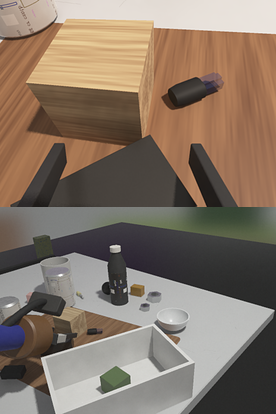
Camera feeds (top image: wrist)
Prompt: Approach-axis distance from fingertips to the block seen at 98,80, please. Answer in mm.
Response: It's 15 millimeters.

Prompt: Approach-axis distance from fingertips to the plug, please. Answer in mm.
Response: It's 57 millimeters.

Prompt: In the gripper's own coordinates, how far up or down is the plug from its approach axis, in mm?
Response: Looks like 12 millimeters up.

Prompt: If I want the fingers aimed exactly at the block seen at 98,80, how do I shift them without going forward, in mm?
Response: Approximately 14 millimeters to the left and 30 millimeters up.

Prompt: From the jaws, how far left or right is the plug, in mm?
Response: It's 45 millimeters to the right.

